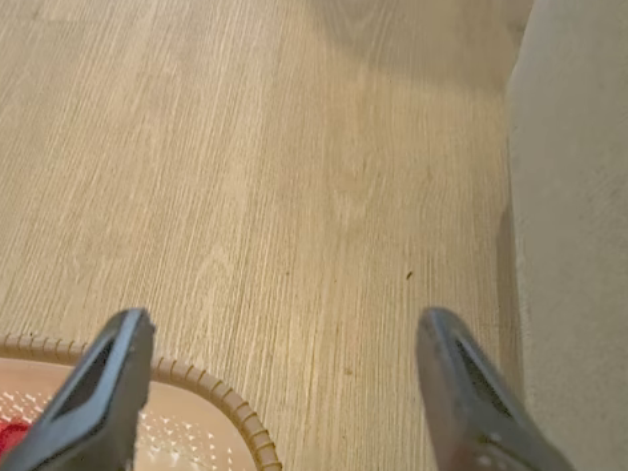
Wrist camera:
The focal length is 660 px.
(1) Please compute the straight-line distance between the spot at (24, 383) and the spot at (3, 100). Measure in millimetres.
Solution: It comes to 380 millimetres.
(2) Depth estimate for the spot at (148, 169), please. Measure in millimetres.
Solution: That's 574 millimetres.
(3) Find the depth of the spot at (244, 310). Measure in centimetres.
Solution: Its depth is about 49.9 centimetres.
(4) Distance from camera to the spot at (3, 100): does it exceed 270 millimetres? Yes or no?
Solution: yes
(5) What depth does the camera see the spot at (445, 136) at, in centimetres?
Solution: 60.1 centimetres from the camera.
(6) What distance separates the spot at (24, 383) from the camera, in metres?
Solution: Maybe 0.337 metres.
